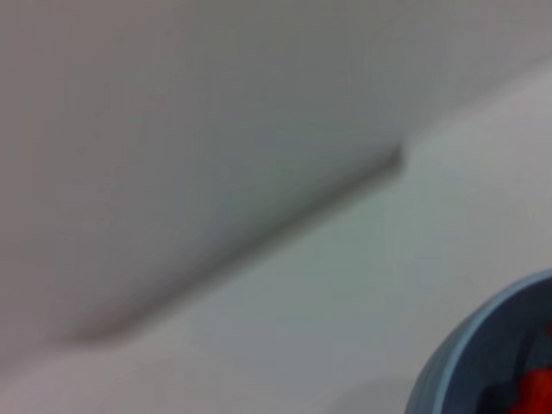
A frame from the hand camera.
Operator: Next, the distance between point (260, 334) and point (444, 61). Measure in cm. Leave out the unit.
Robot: 30
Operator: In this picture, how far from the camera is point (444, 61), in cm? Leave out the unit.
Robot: 48
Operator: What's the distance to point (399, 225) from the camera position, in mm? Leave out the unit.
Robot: 431
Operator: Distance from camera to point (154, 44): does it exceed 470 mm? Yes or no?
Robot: No.
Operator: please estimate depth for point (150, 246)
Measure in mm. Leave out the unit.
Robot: 393
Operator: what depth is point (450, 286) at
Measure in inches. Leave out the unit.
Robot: 15
